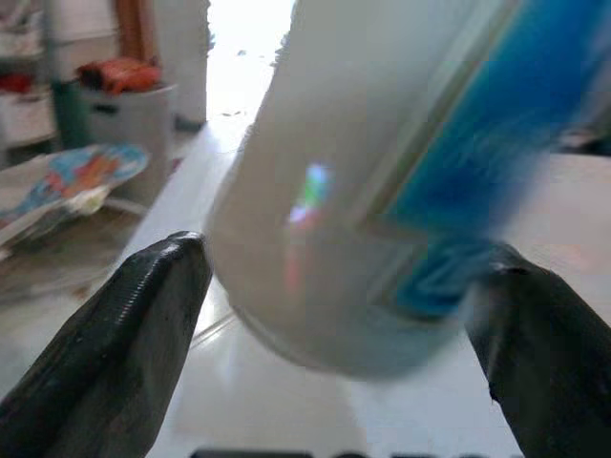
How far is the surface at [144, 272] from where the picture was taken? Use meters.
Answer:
0.071 meters
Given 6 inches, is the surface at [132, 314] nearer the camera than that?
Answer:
Yes
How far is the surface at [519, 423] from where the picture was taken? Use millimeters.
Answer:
74 millimeters
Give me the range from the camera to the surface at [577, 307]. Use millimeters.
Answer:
69 millimeters
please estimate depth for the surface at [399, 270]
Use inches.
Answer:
3.2 inches
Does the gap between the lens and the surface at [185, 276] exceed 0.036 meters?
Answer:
Yes
